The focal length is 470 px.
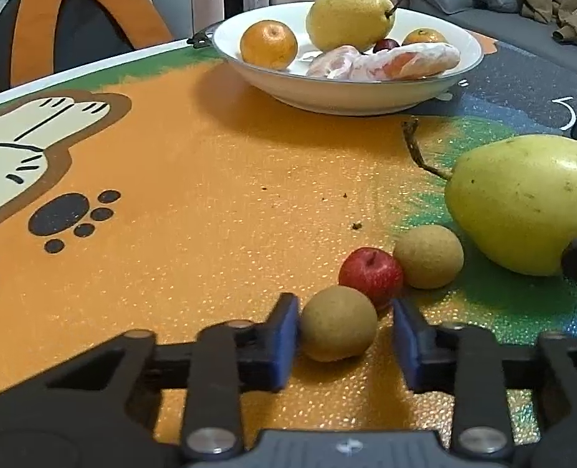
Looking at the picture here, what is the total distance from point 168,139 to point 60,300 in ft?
0.445

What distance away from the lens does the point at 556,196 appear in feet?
0.484

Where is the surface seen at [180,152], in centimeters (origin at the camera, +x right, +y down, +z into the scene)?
(-6.5, -4.8, 27.1)

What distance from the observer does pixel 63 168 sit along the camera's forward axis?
0.260m

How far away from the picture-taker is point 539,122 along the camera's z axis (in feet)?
0.977

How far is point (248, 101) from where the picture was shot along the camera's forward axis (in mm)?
320

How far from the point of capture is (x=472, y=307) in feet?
0.573

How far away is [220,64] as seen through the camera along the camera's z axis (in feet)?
1.251

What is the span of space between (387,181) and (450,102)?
0.400ft

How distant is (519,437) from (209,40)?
1.304 ft

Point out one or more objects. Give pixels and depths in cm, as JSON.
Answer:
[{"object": "orange cat-print tablecloth", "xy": [179, 178], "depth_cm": 24.8}]

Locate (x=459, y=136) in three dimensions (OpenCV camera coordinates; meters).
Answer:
(0.110, -0.062, 0.280)

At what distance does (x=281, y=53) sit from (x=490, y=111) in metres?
0.160

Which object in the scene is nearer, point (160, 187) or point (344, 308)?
point (344, 308)

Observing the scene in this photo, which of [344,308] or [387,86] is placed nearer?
[344,308]

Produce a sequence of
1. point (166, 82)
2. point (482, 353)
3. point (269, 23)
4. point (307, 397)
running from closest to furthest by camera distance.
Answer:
point (482, 353) → point (307, 397) → point (269, 23) → point (166, 82)

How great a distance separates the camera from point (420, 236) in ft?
0.573

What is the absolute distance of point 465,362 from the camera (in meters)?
0.088
